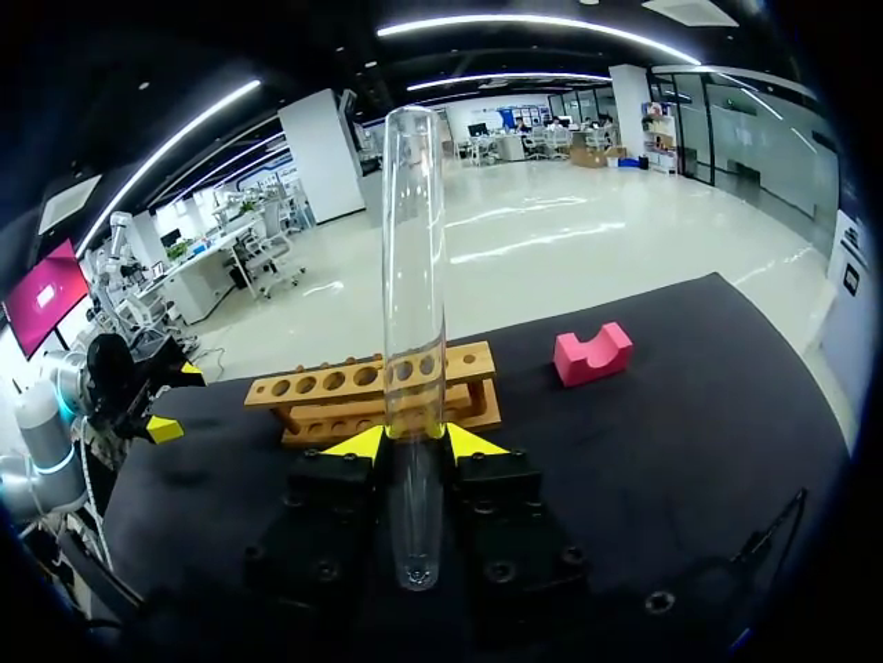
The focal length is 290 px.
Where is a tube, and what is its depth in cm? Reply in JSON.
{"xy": [411, 151], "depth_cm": 8.8}
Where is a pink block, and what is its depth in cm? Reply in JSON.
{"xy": [599, 358], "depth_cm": 26.4}
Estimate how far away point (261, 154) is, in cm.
471.8
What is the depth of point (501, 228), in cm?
278.3
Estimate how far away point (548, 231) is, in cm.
251.8
